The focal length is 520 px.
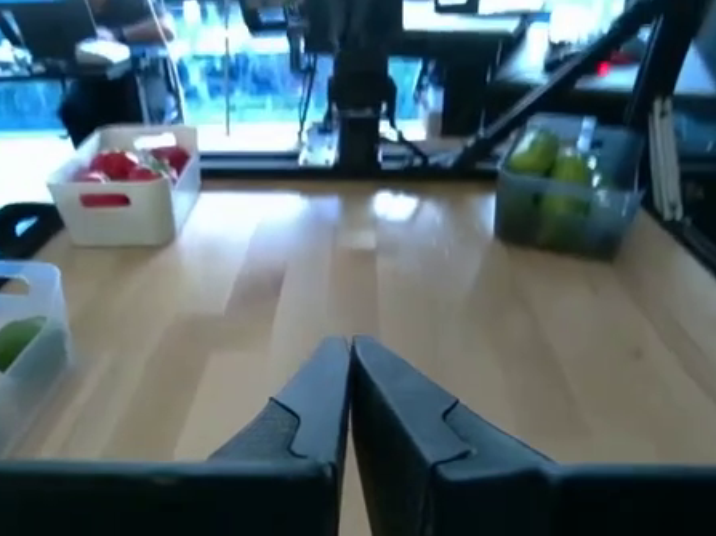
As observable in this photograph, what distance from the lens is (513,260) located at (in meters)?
0.574

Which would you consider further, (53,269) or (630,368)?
(630,368)

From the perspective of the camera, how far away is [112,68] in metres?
1.935

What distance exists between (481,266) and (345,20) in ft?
0.989

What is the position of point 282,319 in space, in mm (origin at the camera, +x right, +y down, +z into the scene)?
(-71, 48, 477)

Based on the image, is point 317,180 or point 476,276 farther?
point 317,180

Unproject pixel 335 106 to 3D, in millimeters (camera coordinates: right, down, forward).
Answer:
(-31, -214, 687)

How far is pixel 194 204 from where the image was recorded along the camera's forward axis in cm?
68.2

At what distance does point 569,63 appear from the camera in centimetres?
68.8

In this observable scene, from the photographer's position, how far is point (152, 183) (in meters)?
0.539

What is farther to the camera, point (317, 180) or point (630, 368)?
point (317, 180)

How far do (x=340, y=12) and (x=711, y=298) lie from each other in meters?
0.438

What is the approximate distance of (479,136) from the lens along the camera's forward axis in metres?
0.734

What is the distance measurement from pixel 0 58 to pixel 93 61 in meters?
0.553

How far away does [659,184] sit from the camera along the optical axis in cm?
67.9

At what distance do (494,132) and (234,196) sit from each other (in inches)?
14.36

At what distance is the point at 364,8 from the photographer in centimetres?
34.9
